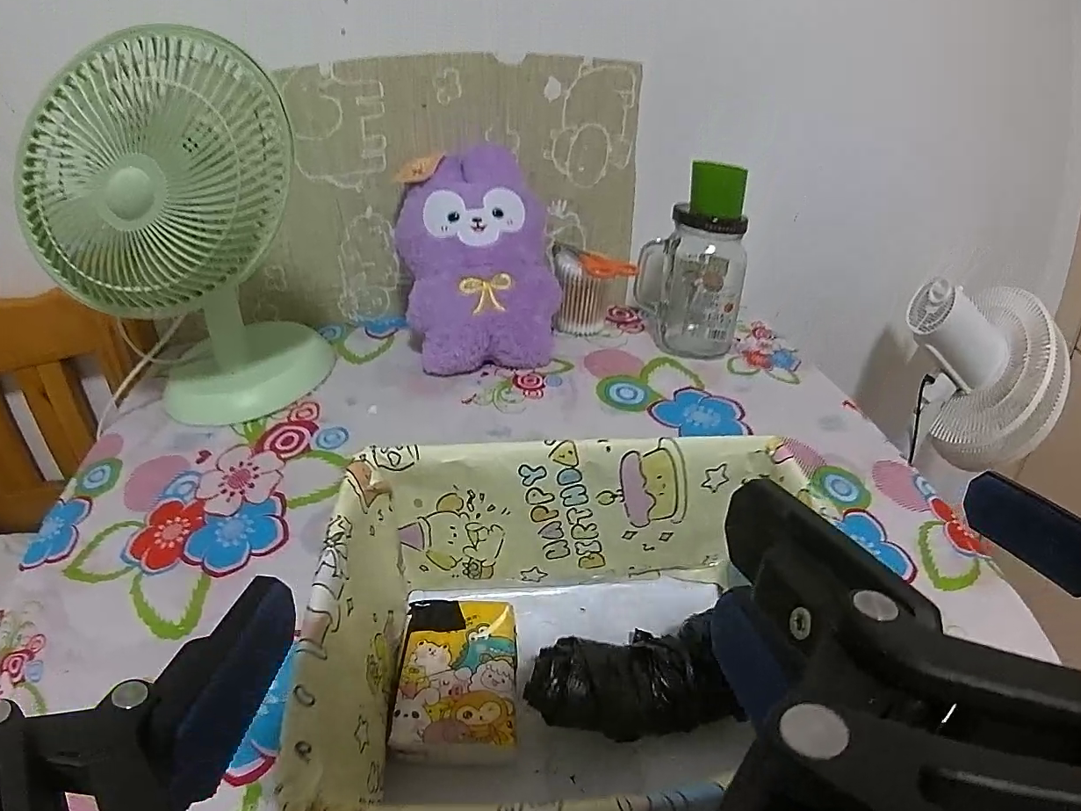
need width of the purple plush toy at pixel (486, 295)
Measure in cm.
11.9cm
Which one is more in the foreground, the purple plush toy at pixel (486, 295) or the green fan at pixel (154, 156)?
the green fan
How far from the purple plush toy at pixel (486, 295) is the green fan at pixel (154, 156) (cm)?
28.2cm
